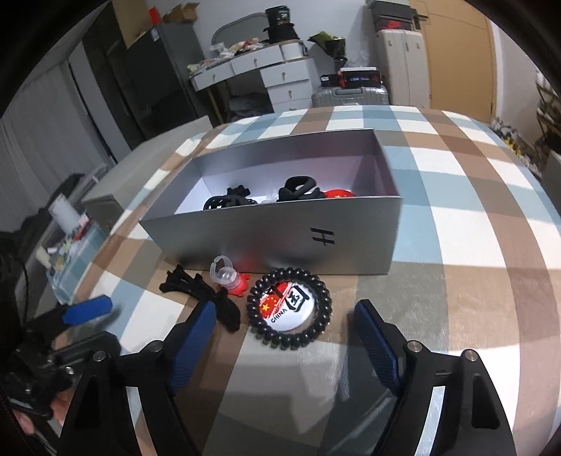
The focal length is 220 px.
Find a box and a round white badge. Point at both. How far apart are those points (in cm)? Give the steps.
Box: at (337, 235), depth ≈ 11.5 cm
Round white badge: at (287, 304), depth ≈ 13.2 cm
Difference across the image ≈ 5.1 cm
Depth difference = 13.2 - 11.5 = 1.7 cm
Straight-line distance = √(difference across the image² + depth difference²) = √(5.1² + 1.7²) = 5.4 cm
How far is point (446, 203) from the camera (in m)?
0.158
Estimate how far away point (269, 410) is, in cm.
9.4
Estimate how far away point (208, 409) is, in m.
0.099
